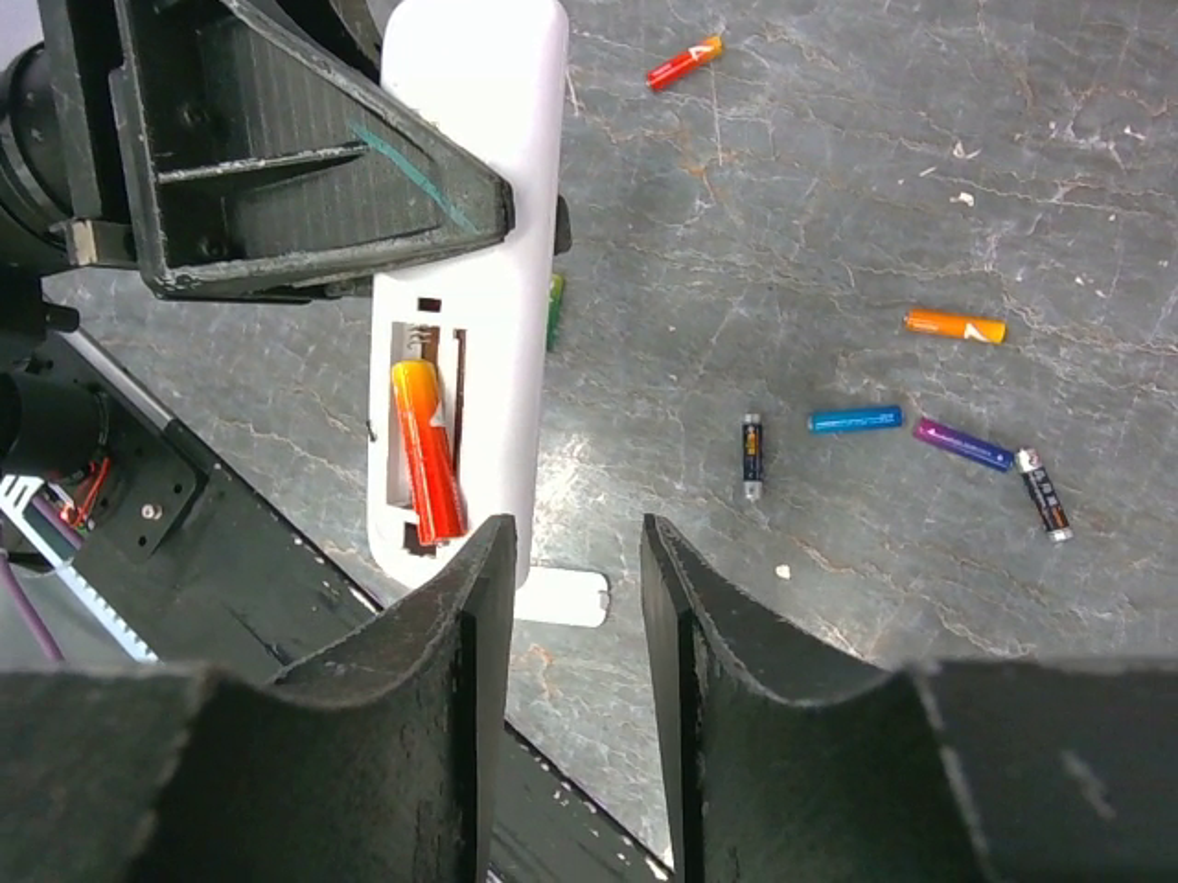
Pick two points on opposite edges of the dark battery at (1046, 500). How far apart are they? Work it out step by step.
Actual span ≈ 4.3 cm
Opposite edges: (1023, 450), (1065, 540)
Span in the image = √((1065 − 1023)² + (540 − 450)²) = 99 px
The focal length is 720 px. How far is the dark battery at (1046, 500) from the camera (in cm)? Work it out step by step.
Depth = focal length × actual span / span in the image = 720 × 4.3 / 99 = 31.3 cm
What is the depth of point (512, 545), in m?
0.157
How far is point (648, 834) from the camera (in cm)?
35.4
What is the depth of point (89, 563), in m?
0.457
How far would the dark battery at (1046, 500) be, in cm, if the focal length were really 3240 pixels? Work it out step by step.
Depth = focal length × actual span / span in the image = 3240 × 4.3 / 99 = 140.7 cm
